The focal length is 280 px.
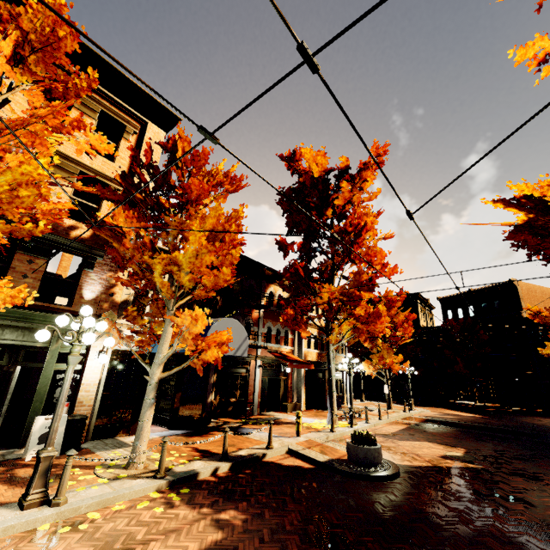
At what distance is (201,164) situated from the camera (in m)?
8.70

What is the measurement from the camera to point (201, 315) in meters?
7.06

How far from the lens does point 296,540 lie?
4.61 metres

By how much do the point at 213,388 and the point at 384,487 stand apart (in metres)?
8.50

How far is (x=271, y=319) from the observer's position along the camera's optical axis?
19.2 m

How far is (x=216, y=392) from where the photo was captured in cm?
1491

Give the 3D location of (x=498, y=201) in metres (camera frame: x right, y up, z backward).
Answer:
(8.54, 2.80, -10.49)

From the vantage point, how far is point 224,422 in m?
13.7

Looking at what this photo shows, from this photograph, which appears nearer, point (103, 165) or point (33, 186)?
point (33, 186)

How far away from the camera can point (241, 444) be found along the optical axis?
9812mm

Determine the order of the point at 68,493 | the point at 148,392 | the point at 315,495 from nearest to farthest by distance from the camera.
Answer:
the point at 68,493
the point at 315,495
the point at 148,392

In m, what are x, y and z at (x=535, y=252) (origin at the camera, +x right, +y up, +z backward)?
(10.34, 0.90, -10.90)

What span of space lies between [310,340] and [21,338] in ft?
57.0

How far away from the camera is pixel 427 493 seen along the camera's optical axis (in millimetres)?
6781

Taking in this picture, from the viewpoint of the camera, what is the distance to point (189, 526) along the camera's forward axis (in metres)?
4.87

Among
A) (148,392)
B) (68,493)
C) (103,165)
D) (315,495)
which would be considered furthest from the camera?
(103,165)

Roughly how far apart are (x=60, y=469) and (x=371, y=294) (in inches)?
513

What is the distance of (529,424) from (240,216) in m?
24.6

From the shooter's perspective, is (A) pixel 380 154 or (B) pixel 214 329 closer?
(B) pixel 214 329

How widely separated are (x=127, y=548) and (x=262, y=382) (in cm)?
1388

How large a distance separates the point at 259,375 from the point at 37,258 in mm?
12590

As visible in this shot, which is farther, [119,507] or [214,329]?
[214,329]

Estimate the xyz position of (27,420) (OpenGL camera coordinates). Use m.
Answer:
(-7.19, -4.24, -8.01)
